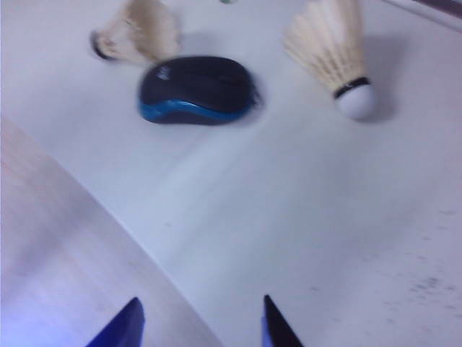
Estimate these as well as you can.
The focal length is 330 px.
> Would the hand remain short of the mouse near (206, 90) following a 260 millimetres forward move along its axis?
No.
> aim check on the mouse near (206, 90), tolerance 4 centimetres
Yes.
